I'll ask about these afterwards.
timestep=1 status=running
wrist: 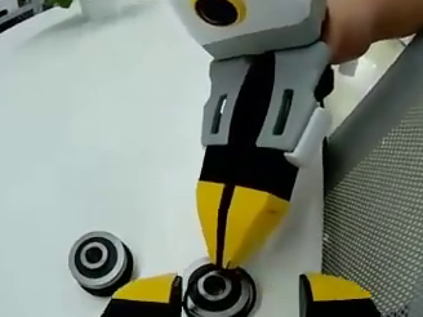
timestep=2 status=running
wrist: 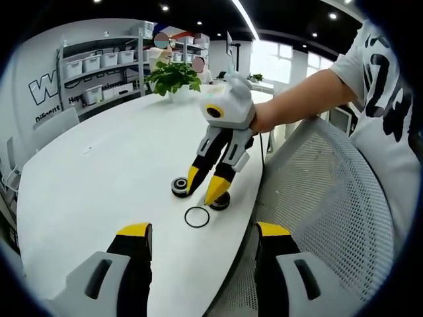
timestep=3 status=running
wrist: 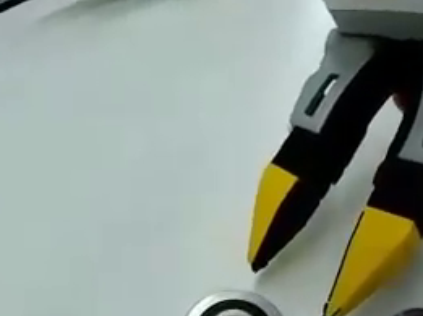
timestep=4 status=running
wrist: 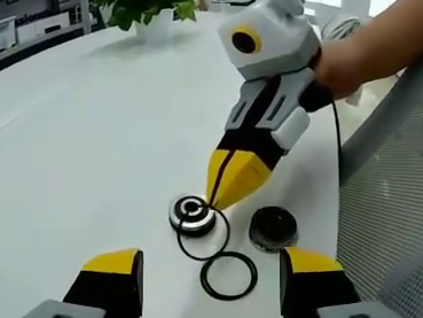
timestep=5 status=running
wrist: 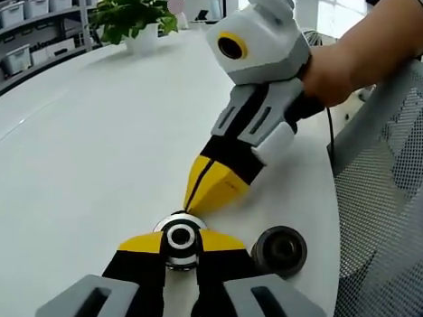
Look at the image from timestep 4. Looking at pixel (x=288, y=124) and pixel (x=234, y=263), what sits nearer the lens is pixel (x=288, y=124).
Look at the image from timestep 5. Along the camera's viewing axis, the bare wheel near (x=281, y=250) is 0.120 metres out.
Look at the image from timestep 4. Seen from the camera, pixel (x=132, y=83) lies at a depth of 0.494 metres.
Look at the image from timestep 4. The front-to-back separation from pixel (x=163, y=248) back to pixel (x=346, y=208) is 0.055 metres.
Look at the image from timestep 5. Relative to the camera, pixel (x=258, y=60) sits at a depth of 0.130 metres.
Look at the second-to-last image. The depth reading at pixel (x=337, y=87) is 0.213 metres.
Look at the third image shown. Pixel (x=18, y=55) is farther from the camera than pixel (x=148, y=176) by 0.260 metres.
